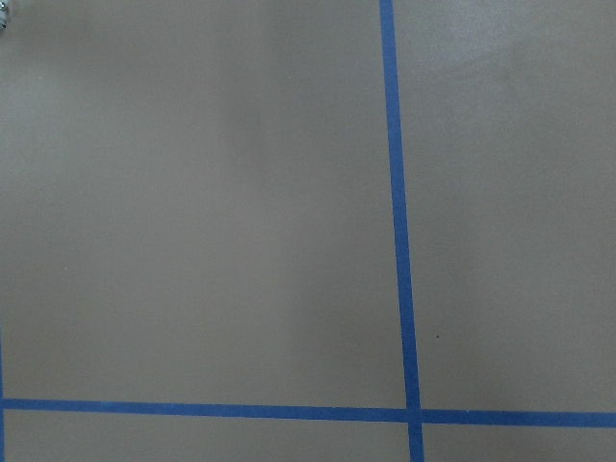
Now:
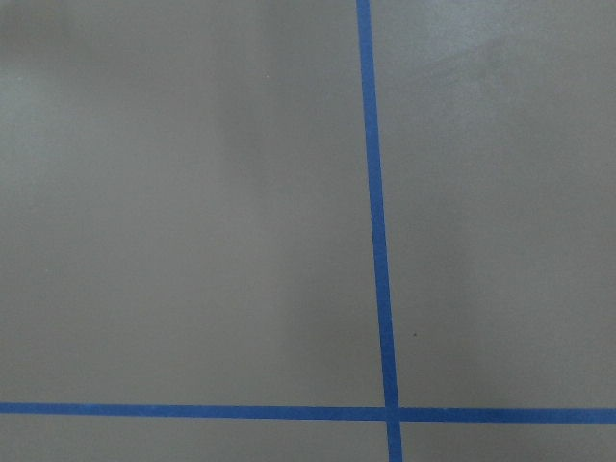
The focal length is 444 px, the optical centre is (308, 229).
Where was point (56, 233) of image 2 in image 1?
[77, 232]
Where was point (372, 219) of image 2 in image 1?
[395, 221]
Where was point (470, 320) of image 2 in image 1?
[493, 322]
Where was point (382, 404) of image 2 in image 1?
[404, 406]
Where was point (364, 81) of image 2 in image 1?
[387, 83]
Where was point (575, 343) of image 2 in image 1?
[599, 346]
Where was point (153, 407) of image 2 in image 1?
[173, 406]
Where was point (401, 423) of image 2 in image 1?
[423, 425]
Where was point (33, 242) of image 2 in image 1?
[54, 241]
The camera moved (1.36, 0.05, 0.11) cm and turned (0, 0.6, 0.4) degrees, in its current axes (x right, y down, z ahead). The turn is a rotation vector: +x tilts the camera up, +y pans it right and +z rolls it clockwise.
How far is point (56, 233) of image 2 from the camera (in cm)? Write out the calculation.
Match in image 1: (77, 232)
Lens distortion: small
Without the rotation = (77, 232) rotated by (0, -0.6, -0.4) degrees = (71, 234)
Shift in x = 71 - 56 = 15 px
Pixels from centre = 71 - 308 = -237 px
Depth = (focal length × move right - pixels from centre × move ahead) / shift = (444 × 1.36 - (-237) × 0.11) / 15 = (603.84 - (-26.07)) / 15 = 629.91 / 15 = 42.0 cm
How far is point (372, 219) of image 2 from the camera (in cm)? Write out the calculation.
Match in image 1: (395, 221)
Lens distortion: small
Without the rotation = (395, 221) rotated by (0, -0.6, -0.4) degrees = (390, 220)
Shift in x = 390 - 372 = 18 px
Pixels from centre = 390 - 308 = 82 px
Depth = (focal length × move right - pixels from centre × move ahead) / shift = (444 × 1.36 - 82 × 0.11) / 18 = (603.84 - 9.02) / 18 = 594.82 / 18 = 33.0 cm
